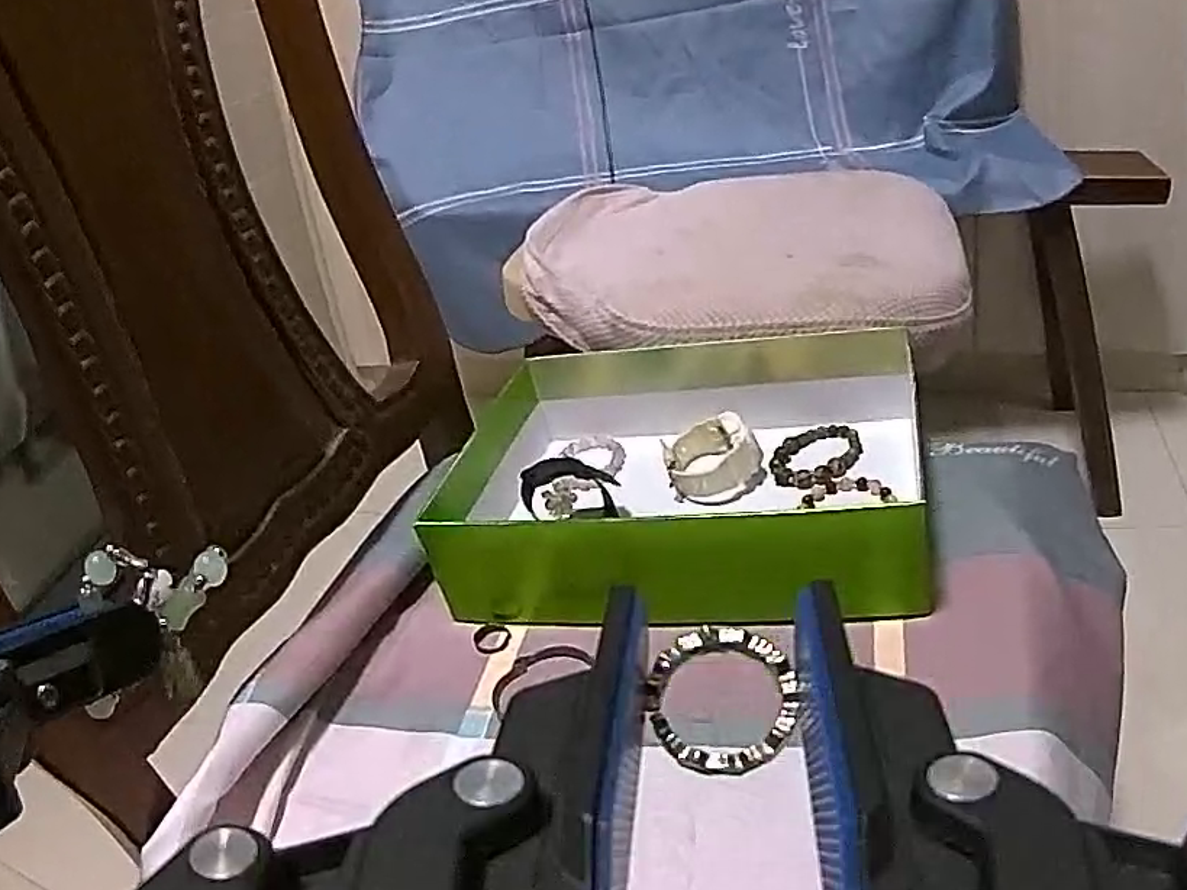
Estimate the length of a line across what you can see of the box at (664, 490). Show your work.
Actual size ≈ 30.9 cm
Opposite edges: (423, 509), (922, 470)
Size in the image = √((922 − 423)² + (509 − 470)²) = 501 px
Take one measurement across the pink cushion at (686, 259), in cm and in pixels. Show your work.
Actual size ≈ 38.9 cm
Opposite edges: (515, 257), (966, 263)
Size in the image = √((966 − 515)² + (263 − 257)²) = 451 px
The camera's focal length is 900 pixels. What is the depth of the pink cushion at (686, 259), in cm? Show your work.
Depth = focal length × actual size / size in the image = 900 × 38.9 / 451 = 77.6 cm
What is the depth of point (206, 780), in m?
0.34
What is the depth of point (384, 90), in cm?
119.0
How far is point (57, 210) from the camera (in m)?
0.33
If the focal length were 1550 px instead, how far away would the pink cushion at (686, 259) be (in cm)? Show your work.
Depth = focal length × actual size / size in the image = 1550 × 38.9 / 451 = 133.7 cm
